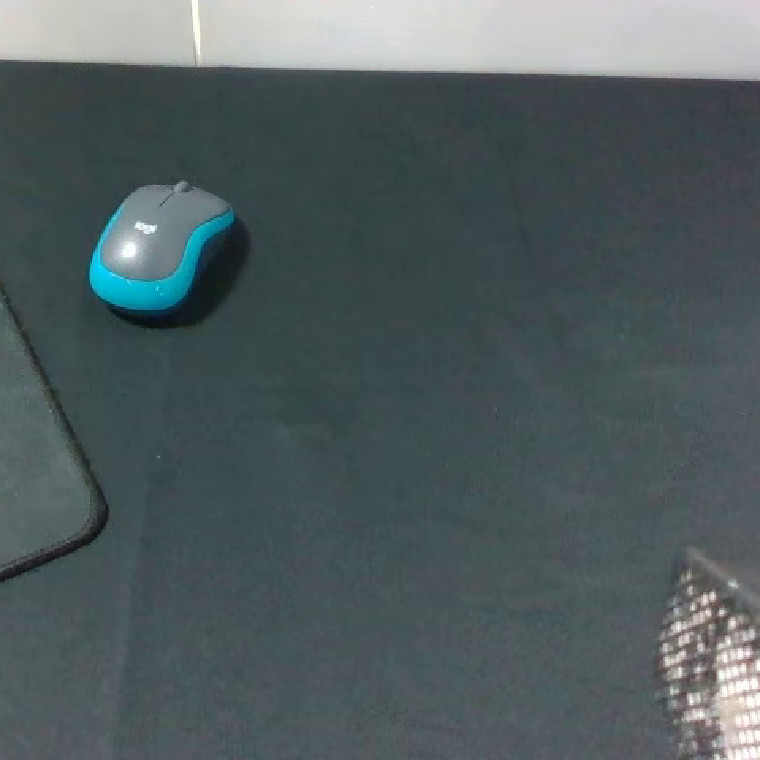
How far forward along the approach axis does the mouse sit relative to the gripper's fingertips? 374 millimeters
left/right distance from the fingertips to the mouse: left 52 millimeters
